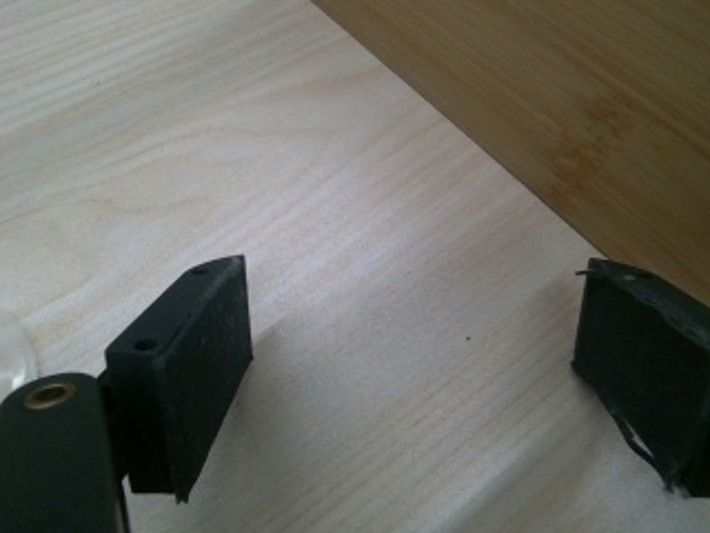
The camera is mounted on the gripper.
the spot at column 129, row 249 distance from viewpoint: 12 centimetres
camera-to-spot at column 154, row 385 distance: 6 centimetres
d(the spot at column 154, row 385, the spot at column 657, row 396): 7 centimetres
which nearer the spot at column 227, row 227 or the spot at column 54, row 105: the spot at column 227, row 227
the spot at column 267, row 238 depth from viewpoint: 12 centimetres
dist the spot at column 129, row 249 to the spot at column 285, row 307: 4 centimetres
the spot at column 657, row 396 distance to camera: 7 centimetres
